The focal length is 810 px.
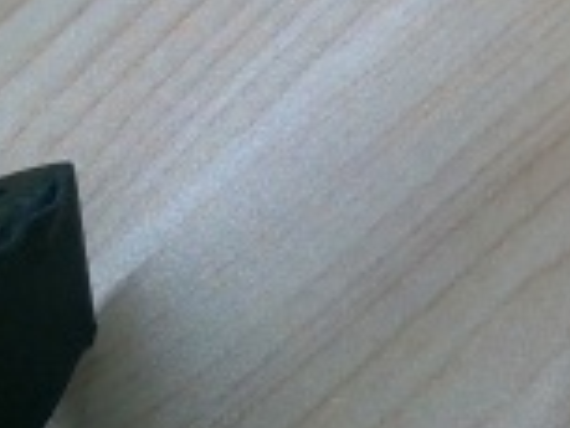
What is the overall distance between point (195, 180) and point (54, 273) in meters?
0.032

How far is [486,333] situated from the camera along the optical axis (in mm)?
100

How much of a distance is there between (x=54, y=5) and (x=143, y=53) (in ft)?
0.055

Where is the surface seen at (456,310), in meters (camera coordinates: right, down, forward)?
(0.022, 0.012, 0.101)

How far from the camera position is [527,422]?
0.312 feet

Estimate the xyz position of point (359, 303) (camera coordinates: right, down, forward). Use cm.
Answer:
(1.0, 1.1, 10.3)

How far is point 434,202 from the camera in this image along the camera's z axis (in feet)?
0.354

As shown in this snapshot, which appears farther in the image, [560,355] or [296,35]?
[296,35]

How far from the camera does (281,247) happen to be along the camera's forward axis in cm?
10.6

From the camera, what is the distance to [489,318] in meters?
0.101

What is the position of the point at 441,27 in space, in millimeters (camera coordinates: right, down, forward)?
(24, -28, 120)

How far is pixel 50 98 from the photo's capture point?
4.65 inches

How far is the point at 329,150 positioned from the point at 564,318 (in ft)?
0.126

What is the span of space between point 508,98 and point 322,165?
0.029m

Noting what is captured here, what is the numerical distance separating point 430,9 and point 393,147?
0.98 inches

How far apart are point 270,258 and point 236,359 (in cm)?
1.4

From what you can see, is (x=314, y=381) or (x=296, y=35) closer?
(x=314, y=381)

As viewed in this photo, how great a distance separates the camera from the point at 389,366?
0.099m

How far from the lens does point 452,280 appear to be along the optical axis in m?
0.103

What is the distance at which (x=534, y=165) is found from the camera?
110mm
